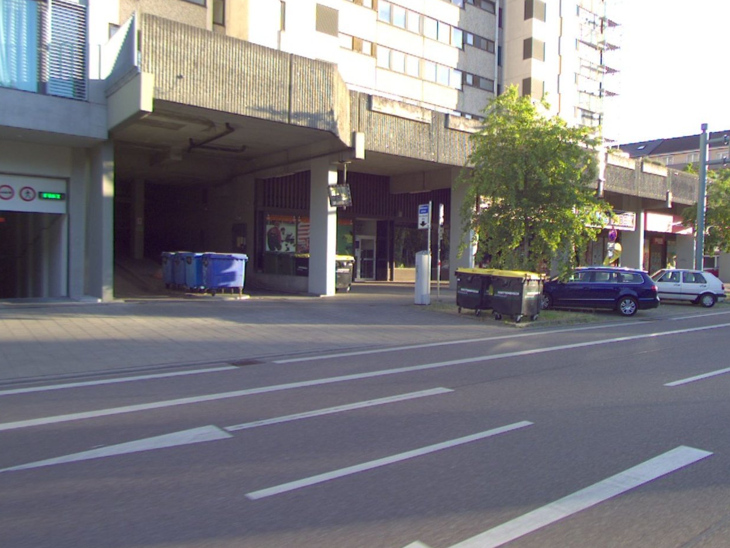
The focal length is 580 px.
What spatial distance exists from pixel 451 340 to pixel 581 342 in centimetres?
262

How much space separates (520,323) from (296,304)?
6.44m

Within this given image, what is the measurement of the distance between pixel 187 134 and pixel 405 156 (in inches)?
329

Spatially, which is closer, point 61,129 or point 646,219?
point 61,129

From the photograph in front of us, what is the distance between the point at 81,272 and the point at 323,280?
7517 mm

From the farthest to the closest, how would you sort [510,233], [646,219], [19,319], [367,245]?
[646,219] → [367,245] → [510,233] → [19,319]

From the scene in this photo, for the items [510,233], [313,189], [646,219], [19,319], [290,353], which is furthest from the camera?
[646,219]

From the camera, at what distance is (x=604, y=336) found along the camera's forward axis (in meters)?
12.7

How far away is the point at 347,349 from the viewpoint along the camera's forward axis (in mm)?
10912

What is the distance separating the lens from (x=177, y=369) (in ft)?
29.3

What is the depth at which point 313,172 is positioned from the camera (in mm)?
20924

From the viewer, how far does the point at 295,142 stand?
21.3 metres

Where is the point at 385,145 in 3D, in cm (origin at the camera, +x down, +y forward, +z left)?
(-418, 1971, -72)

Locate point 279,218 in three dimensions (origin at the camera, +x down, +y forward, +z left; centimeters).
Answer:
(-231, 2535, 368)

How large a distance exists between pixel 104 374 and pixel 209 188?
21.4 m

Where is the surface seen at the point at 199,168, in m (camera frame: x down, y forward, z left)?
(-4.46, 25.69, 7.19)

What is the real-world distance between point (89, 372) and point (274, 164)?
15.5 m

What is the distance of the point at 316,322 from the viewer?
13.8 meters

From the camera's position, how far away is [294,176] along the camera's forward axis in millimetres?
25778

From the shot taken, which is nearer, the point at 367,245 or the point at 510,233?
the point at 510,233

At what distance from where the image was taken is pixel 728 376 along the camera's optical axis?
7.87m

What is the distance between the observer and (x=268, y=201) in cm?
2509

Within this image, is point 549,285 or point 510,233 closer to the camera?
point 510,233
